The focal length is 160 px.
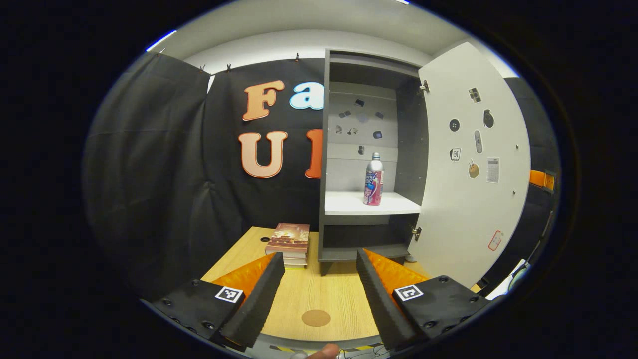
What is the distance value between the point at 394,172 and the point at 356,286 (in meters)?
0.618

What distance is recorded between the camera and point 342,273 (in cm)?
56.9

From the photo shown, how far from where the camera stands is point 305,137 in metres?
0.893

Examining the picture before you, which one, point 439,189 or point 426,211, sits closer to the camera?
point 439,189

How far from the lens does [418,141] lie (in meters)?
0.522

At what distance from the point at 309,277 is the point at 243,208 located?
2.286 ft

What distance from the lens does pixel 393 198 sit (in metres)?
0.629

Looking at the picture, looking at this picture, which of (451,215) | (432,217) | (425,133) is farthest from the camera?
(425,133)

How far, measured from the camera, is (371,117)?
69.7 cm

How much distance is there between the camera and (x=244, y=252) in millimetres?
684

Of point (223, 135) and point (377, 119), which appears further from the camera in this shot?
point (223, 135)

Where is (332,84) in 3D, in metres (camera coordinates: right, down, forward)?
(0.077, -0.569, 0.667)

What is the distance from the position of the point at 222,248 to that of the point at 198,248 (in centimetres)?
20.5

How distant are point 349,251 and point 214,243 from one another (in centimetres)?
93.8

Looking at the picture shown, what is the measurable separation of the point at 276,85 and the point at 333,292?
1306 millimetres

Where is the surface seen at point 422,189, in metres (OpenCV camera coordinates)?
(0.388, 0.029, 0.495)

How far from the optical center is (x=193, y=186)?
0.799 m

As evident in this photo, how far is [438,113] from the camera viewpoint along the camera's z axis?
1.159ft

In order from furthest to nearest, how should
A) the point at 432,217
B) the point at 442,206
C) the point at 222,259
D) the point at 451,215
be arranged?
1. the point at 222,259
2. the point at 432,217
3. the point at 442,206
4. the point at 451,215

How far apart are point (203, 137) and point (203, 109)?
0.828 ft

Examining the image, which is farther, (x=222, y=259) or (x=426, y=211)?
(x=222, y=259)

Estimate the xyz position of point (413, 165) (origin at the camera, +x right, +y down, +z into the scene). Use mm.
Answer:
(396, -77, 566)

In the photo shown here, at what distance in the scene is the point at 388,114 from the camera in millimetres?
685
